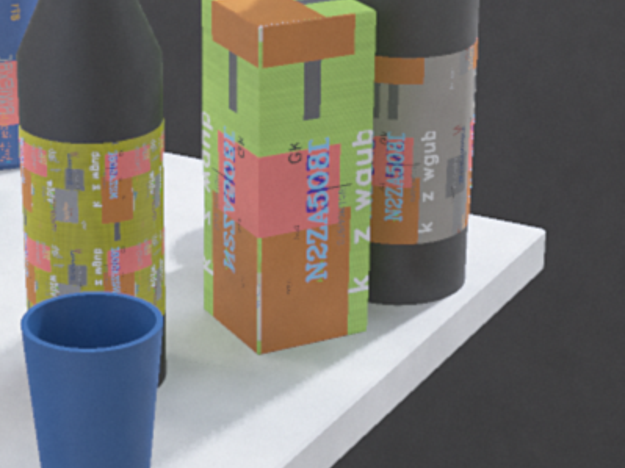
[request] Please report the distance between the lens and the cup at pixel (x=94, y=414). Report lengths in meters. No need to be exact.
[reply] 0.93 m
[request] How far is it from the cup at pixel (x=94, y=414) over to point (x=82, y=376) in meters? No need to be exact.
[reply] 0.02 m
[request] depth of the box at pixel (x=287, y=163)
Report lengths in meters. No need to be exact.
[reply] 1.13 m
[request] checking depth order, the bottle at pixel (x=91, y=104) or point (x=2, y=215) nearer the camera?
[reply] the bottle at pixel (x=91, y=104)
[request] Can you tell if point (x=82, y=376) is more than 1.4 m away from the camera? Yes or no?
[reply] no
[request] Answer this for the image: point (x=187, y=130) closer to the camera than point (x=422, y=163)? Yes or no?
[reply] no
